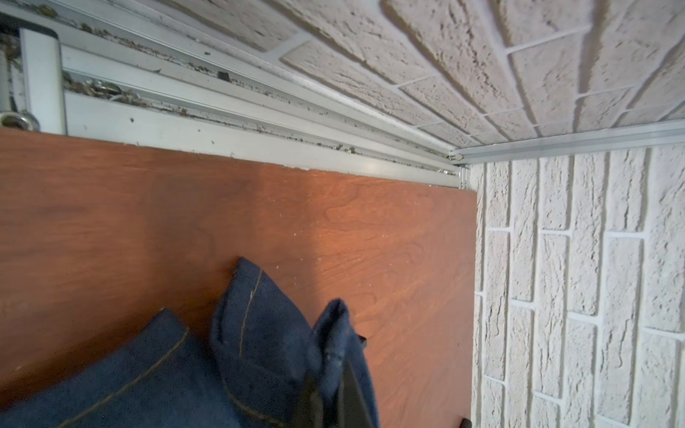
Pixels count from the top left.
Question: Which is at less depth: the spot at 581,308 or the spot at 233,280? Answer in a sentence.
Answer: The spot at 233,280 is closer to the camera.

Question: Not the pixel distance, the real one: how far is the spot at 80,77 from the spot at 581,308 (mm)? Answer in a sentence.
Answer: They're about 737 millimetres apart.

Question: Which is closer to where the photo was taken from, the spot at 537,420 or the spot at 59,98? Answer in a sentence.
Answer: The spot at 59,98 is in front.

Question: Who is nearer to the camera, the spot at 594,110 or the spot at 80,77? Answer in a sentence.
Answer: The nearer one is the spot at 80,77.

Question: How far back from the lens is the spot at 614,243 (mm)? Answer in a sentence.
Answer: It's about 479 millimetres away.

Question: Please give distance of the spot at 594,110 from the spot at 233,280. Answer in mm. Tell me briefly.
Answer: Best guess: 471 millimetres.

